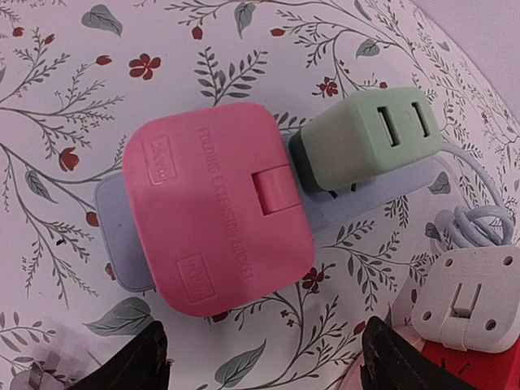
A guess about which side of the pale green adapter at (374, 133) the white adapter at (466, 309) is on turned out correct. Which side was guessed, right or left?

right

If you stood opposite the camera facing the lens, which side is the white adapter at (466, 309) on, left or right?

left

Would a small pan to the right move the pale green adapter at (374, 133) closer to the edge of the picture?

no

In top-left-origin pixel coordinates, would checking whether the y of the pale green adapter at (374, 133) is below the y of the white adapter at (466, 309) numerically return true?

yes

